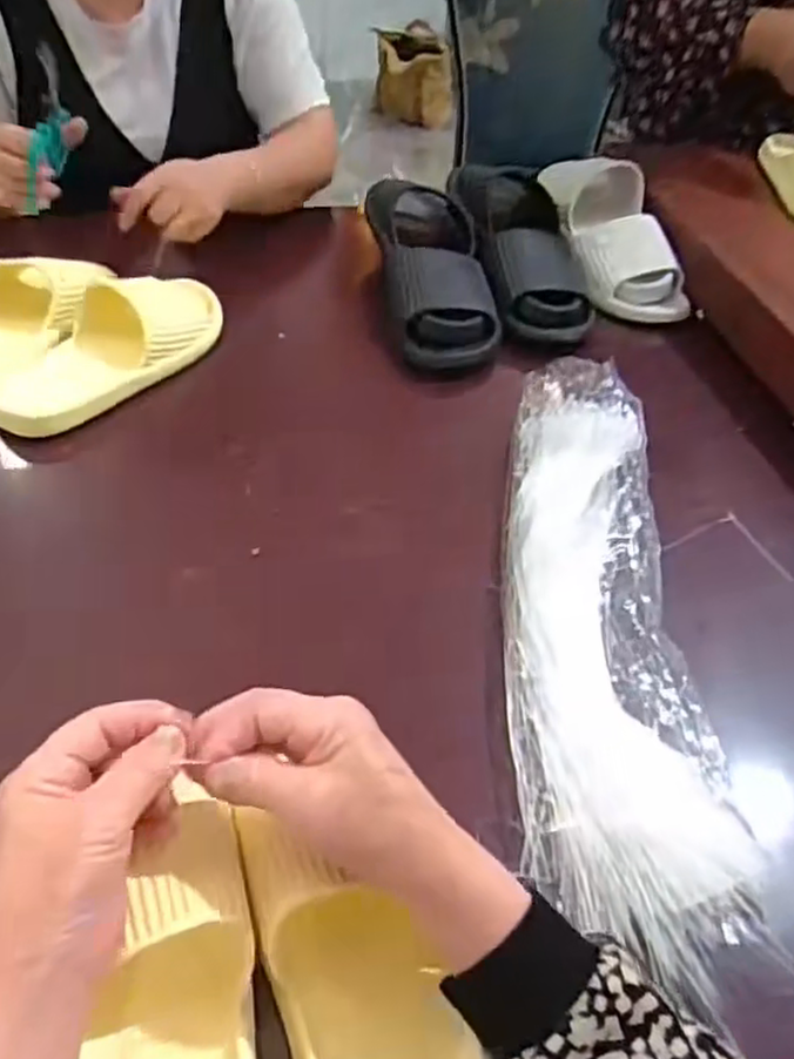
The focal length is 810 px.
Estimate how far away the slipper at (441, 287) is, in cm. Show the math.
Opposite edges: (403, 179), (457, 373)
Real size across the line of sight: about 21.5 cm
Size in pixels = sqrt((457 - 403)^2 + (373 - 179)^2) = 201 px
Depth = focal length * real size / size in pixels = 810 * 21.5 / 201 = 86.6 cm
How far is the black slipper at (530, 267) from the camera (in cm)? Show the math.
Opposite edges: (489, 167), (563, 347)
Real size across the line of sight: about 21.1 cm
Size in pixels = sqrt((563 - 489)^2 + (347 - 167)^2) = 195 px
Depth = focal length * real size / size in pixels = 810 * 21.1 / 195 = 87.6 cm
